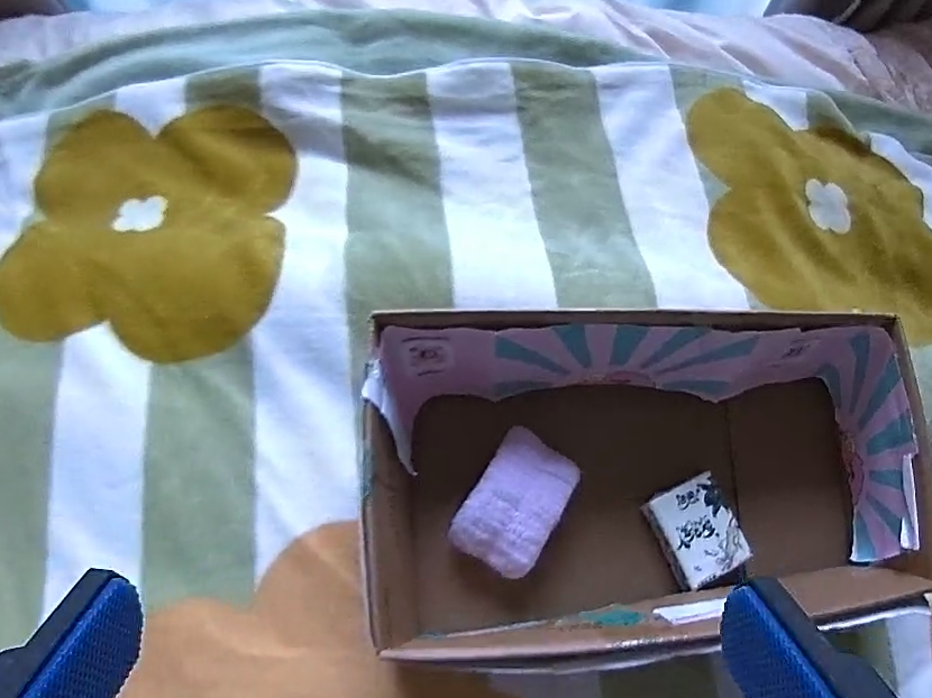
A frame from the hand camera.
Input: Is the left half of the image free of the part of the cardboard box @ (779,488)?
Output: Yes
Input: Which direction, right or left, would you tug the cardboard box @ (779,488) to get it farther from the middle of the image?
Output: Right
